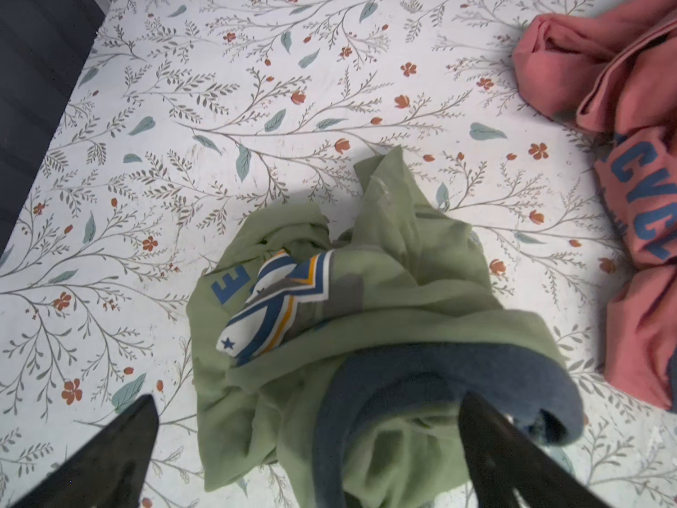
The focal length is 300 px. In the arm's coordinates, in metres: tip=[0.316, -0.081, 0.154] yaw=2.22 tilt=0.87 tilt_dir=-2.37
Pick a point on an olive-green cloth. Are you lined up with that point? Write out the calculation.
Olive-green cloth: at (413, 295)
Where the gripper would land, going straight down: (312, 405)
Error right in the image: about 0.041 m
Error up in the image: about 0.036 m
Image right, in the arm's axes = (cos(yaw), sin(yaw)) = (cos(2.22), sin(2.22)) = (-0.605, 0.797)
Image up, in the arm's axes = (-sin(yaw), cos(yaw)) = (-0.797, -0.605)
Move = error right * image right + error up * image up = 0.041 * (-0.605, 0.797) + 0.036 * (-0.797, -0.605) = (-0.053, 0.011) m
Goal = tip + move = (0.316, -0.081) + (-0.053, 0.011) = (0.263, -0.070) m
Distance to move = sqrt((-0.053)^2 + 0.011^2) = 0.054 m
Lined up (within 0.02 m)? 0.054 >= 0.02, so no
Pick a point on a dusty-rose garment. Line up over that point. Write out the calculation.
Dusty-rose garment: at (646, 191)
Where the gripper would land, going straight down: (312, 405)
Error right in the image: about 0.216 m
Error up in the image: about 0.113 m
Image right, in the arm's axes = (cos(yaw), sin(yaw)) = (cos(2.22), sin(2.22)) = (-0.605, 0.797)
Image up, in the arm's axes = (-sin(yaw), cos(yaw)) = (-0.797, -0.605)
Move = error right * image right + error up * image up = 0.216 * (-0.605, 0.797) + 0.113 * (-0.797, -0.605) = (-0.221, 0.104) m
Goal = tip + move = (0.316, -0.081) + (-0.221, 0.104) = (0.095, 0.023) m
Distance to move = sqrt((-0.221)^2 + 0.104^2) = 0.244 m
Lined up before moving (within 0.02 m)? 0.244 >= 0.02, so no
